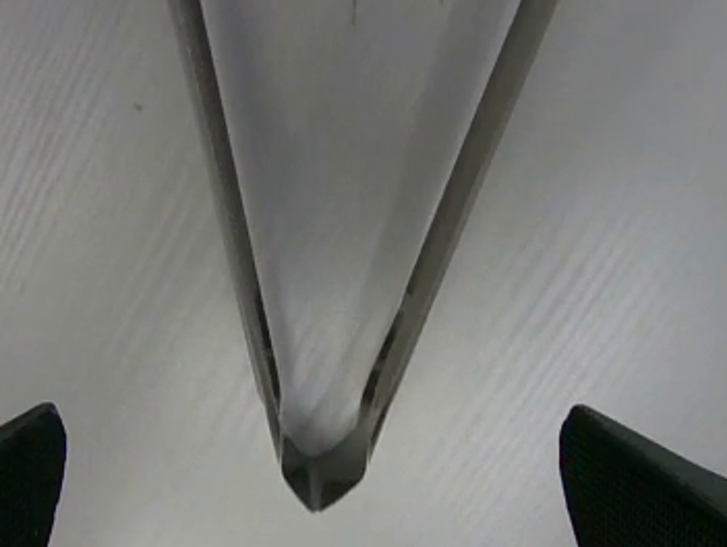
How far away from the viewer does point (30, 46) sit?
about 18.6 cm
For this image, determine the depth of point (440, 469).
about 22.7 cm
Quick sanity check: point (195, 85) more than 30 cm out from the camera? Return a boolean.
false
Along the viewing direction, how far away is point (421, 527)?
about 23.3 cm
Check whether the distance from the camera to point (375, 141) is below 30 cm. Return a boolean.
true
